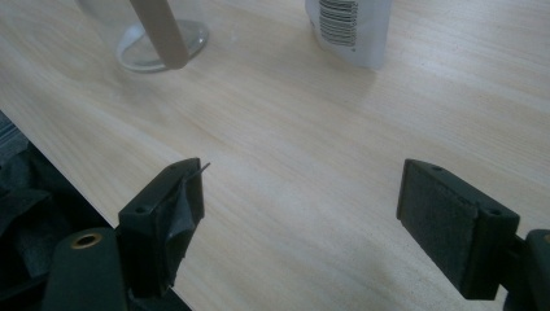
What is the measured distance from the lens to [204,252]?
0.440ft

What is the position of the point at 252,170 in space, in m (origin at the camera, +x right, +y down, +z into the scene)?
(-0.012, 0.008, 0.156)

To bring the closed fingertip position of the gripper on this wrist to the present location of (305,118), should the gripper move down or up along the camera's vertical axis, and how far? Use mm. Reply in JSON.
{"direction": "up", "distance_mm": 31}

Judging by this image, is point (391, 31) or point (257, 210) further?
point (391, 31)

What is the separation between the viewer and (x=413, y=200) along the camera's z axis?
8.8 cm

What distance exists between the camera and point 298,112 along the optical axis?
0.578 ft

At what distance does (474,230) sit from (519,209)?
88 millimetres

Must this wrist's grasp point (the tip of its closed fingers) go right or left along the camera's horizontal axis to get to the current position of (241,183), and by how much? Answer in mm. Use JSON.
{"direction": "left", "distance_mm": 26}

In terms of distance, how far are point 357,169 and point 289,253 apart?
0.183 feet

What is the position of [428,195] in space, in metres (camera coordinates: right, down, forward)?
(0.044, 0.011, 0.080)

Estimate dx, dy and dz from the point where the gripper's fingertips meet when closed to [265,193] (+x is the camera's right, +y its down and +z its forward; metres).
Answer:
(-0.013, 0.011, 0.035)

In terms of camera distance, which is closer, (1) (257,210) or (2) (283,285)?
(2) (283,285)

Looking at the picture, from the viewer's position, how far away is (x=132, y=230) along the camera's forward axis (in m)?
0.06

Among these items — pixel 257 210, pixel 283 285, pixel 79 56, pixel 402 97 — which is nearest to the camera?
pixel 283 285

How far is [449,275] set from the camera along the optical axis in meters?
0.07

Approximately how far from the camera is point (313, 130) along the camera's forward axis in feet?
0.55

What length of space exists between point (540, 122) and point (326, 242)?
0.13 m

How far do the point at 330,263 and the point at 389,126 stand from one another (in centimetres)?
8.5

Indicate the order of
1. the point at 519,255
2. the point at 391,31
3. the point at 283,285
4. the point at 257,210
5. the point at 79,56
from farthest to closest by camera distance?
the point at 79,56 > the point at 391,31 > the point at 257,210 > the point at 283,285 > the point at 519,255

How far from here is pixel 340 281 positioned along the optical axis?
4.62 inches

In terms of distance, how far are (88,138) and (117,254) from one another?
0.547 ft

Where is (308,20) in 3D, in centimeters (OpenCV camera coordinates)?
(2.8, -11.3, 23.2)

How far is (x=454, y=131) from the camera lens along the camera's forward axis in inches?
5.97

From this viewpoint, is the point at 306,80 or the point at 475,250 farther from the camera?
the point at 306,80

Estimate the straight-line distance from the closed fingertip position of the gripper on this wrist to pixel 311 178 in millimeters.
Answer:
38

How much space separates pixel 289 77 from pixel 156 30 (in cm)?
8.8

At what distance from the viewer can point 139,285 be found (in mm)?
66
